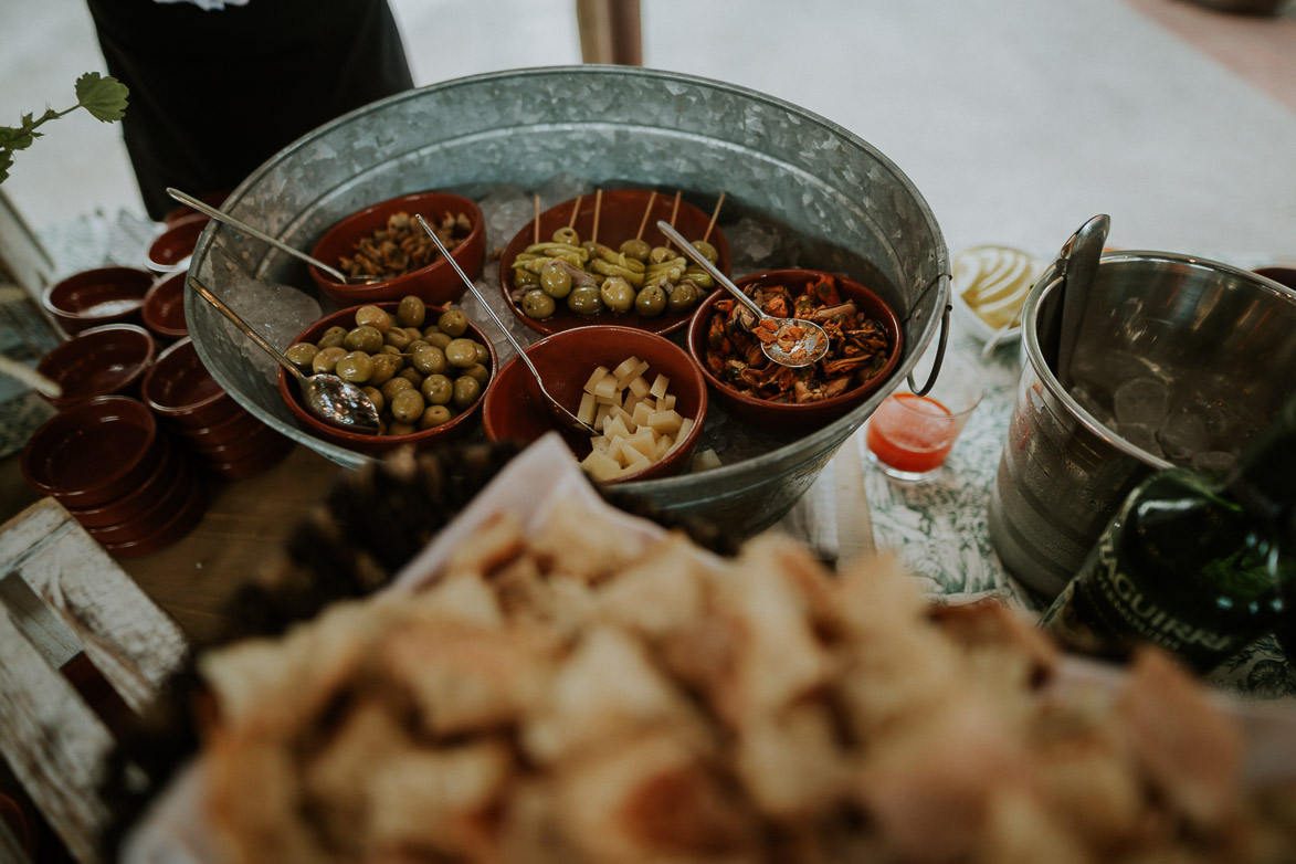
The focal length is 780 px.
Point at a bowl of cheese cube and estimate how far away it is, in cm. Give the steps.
Location: (607, 399)
Endpoints: (493, 386), (705, 414)
Apparent size = √((705 − 493)² + (414 − 386)²) = 214 px
Actual size ≈ 12.8 cm
Depth = focal length × actual size / apparent size = 780 × 12.8 / 214 = 46.7 cm
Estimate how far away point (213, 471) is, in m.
0.56
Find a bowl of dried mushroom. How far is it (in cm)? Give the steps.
Location: (403, 250)
Endpoints: (309, 271), (485, 231)
Apparent size = √((485 − 309)² + (271 − 231)²) = 180 px
Actual size ≈ 12.7 cm
Depth = focal length × actual size / apparent size = 780 × 12.7 / 180 = 55.0 cm
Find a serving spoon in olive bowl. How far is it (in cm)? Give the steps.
Location: (512, 340)
Endpoints: (417, 214), (590, 434)
Apparent size = √((590 − 417)² + (434 − 214)²) = 280 px
Actual size ≈ 16.5 cm
Depth = focal length × actual size / apparent size = 780 × 16.5 / 280 = 46.0 cm
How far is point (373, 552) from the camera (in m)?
0.28
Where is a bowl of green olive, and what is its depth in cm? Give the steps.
Location: (611, 264)
Endpoints: (502, 277), (727, 249)
Apparent size = √((727 − 502)² + (277 − 249)²) = 227 px
Actual size ≈ 15.7 cm
Depth = focal length × actual size / apparent size = 780 × 15.7 / 227 = 53.9 cm
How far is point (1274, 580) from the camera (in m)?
0.29
